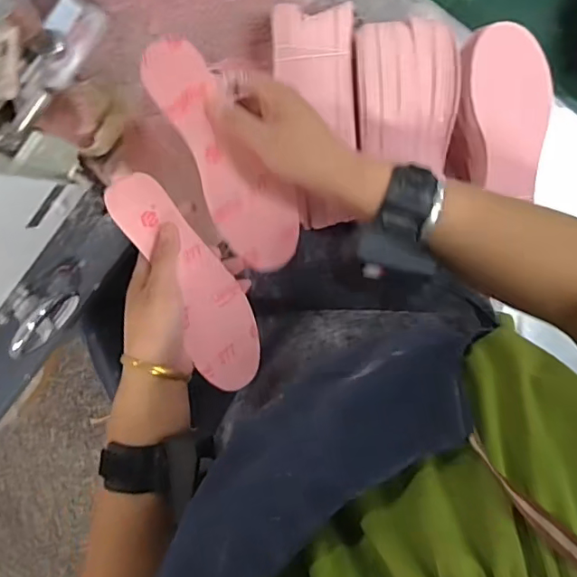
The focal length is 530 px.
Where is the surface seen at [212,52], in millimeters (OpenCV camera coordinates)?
(-83, -258, 581)

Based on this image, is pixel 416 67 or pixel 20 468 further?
pixel 20 468

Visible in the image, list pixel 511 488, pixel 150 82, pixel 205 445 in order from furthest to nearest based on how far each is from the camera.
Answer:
pixel 150 82 > pixel 205 445 > pixel 511 488

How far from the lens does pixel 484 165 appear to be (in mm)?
529

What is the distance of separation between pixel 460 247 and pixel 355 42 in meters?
0.238

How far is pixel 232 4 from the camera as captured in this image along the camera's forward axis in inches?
22.43

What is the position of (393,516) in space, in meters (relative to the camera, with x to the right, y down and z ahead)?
(0.050, 0.108, 0.252)

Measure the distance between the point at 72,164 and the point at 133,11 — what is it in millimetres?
199

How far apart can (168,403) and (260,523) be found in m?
0.184

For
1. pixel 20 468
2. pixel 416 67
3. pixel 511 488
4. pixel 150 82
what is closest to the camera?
pixel 511 488

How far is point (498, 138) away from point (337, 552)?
1.368 feet

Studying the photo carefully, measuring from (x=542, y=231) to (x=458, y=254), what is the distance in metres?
0.063

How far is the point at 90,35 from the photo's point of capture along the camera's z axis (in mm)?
473

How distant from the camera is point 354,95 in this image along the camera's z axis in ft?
1.735

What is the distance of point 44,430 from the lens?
1.380 m

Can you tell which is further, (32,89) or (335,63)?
(335,63)

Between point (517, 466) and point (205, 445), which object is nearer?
point (517, 466)

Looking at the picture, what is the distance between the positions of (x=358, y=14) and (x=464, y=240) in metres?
0.308

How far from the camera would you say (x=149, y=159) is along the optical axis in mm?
603

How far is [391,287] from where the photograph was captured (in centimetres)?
54.3

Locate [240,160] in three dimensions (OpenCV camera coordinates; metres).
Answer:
(-0.042, -0.110, 0.457)

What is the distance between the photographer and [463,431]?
0.839 feet

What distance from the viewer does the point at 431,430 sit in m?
0.263
